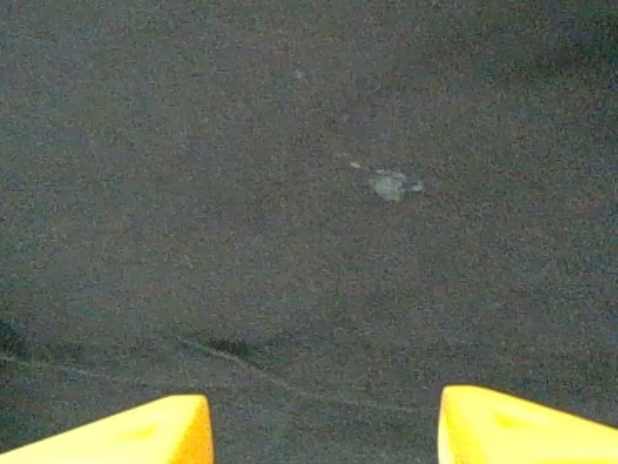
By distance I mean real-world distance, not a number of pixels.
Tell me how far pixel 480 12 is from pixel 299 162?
6.4 centimetres

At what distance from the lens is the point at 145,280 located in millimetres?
228

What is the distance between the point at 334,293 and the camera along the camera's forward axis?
7.41 inches

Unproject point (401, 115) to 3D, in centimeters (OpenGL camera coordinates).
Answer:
(2.3, 3.0, -16.3)

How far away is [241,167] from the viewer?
0.636 feet

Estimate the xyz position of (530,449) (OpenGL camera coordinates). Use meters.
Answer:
(0.024, -0.024, -0.073)

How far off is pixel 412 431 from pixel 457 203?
6.8 centimetres

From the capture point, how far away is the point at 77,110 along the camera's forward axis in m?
0.225

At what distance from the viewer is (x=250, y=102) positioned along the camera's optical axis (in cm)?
18.6

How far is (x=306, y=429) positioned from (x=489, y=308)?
0.246 feet

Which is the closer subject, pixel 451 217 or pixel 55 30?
pixel 451 217

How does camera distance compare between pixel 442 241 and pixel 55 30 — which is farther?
pixel 55 30

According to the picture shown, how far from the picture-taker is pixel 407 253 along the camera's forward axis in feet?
0.567

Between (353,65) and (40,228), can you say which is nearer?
(353,65)

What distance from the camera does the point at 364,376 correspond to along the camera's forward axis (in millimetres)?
190

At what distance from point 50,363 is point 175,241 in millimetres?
95

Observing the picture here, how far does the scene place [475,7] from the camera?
0.146 metres
